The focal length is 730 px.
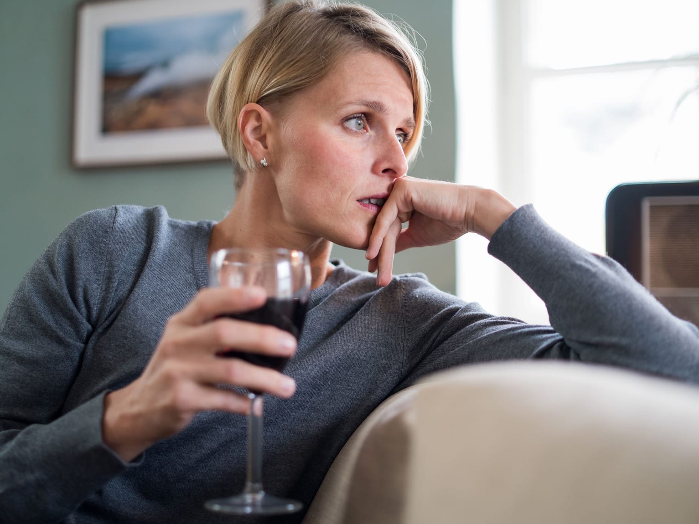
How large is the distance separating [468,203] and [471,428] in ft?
2.15

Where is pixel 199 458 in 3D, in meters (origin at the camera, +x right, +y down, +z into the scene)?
(-0.22, 0.28, 1.04)

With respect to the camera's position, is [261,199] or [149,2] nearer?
[261,199]

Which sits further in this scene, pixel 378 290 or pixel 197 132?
pixel 197 132

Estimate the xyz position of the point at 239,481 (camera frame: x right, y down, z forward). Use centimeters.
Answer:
(-16, 32, 104)

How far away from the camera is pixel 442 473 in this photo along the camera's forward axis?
0.57 metres

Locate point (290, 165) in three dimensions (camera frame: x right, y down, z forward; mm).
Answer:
(-100, -162, 1231)

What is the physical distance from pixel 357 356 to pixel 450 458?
0.59 meters

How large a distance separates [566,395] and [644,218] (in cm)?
79

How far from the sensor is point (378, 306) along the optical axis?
3.96 ft

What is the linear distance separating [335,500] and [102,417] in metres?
0.28

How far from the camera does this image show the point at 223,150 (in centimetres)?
254

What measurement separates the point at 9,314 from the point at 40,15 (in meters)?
2.15

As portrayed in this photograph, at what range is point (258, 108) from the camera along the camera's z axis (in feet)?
4.21

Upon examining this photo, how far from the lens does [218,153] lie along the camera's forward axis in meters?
2.53

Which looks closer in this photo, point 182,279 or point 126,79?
point 182,279

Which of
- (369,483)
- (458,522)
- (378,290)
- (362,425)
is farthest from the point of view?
(378,290)

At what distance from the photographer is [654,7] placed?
2638mm

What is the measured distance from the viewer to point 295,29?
1291 millimetres

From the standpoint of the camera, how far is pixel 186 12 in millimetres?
2599

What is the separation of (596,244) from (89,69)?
77.4 inches

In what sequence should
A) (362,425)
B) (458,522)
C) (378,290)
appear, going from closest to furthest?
1. (458,522)
2. (362,425)
3. (378,290)

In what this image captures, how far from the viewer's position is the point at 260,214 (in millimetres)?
1294
